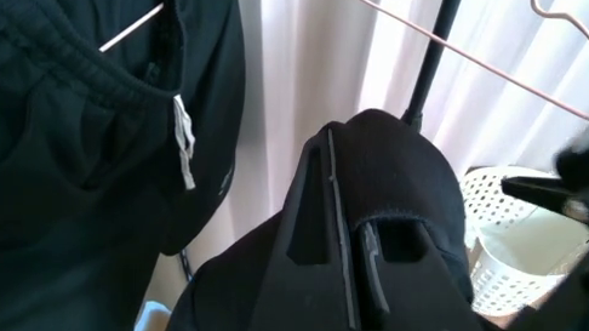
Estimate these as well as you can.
Point x=131, y=222 appears at a camera distance of 45 cm.
Between point x=364, y=69 and point x=554, y=38, the nearer to the camera turns out to be point x=364, y=69.
Along the optical axis, point x=143, y=189 is offset behind point x=144, y=97 by 13 cm.
